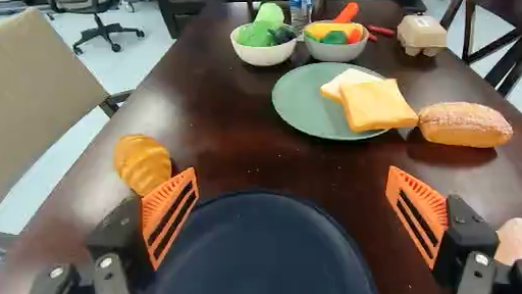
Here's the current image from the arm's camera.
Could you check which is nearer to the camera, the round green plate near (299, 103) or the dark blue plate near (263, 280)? dark blue plate
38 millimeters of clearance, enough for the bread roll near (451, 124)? no
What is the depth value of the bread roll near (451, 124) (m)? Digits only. 0.374
